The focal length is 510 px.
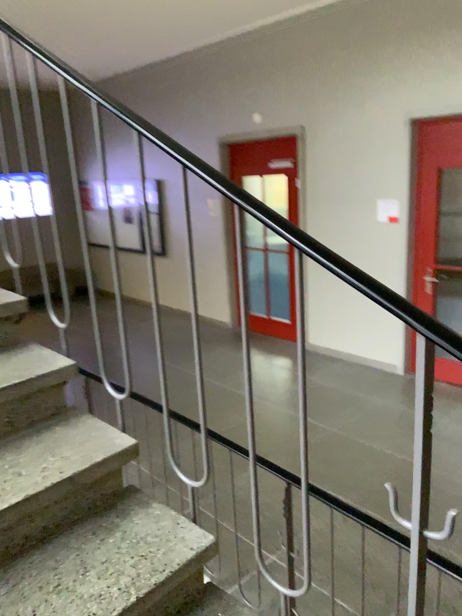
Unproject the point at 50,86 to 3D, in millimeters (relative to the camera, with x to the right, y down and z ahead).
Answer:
(-502, -601, 1438)

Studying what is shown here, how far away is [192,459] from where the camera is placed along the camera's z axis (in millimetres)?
2787

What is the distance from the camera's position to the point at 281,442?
13.3ft

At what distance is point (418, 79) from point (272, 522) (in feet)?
12.3

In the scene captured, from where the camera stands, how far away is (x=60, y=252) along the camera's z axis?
5.26 ft

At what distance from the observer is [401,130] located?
4621 mm

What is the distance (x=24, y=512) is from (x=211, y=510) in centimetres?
147

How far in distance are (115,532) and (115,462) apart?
0.17 meters

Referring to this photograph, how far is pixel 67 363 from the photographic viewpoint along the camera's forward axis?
61.3 inches

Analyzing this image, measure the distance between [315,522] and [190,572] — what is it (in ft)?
6.26

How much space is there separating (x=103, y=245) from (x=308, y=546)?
6.13ft

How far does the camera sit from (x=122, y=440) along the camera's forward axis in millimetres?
1377

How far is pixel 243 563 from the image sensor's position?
2678mm

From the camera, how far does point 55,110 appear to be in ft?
4.70

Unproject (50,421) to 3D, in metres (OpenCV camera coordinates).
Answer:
(-0.54, 0.36, 1.54)

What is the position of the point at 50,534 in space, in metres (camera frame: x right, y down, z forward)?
(-0.44, 0.58, 1.27)

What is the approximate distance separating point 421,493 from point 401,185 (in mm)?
4265

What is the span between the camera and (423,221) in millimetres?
4750
